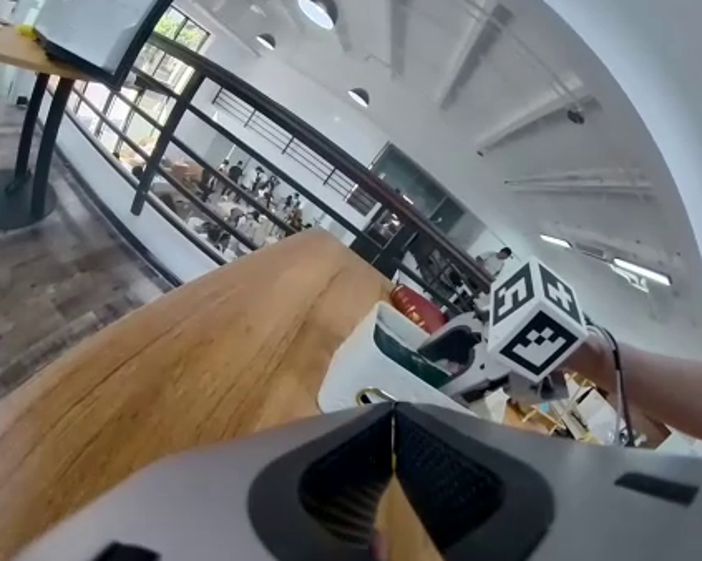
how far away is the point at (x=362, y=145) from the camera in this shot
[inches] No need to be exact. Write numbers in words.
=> Two hundred fourteen inches.
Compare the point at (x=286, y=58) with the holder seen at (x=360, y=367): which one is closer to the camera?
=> The holder seen at (x=360, y=367).
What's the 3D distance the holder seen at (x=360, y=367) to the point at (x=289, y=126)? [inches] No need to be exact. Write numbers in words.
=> Forty-two inches.
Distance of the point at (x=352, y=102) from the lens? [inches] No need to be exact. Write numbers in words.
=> One hundred ninety-five inches.
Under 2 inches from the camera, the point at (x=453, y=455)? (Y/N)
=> N.
